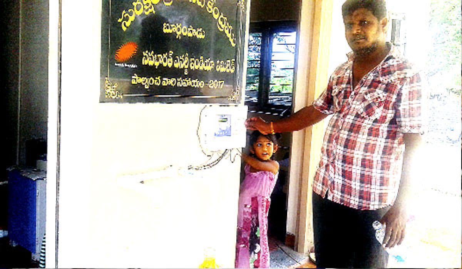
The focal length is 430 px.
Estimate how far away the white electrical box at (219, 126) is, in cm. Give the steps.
Endpoints: (198, 130), (246, 130)
Real size ~ 22.3 cm
Apparent size = 246 - 198 = 48 px
Depth = focal length * real size / apparent size = 430 * 22.3 / 48 = 199.8 cm
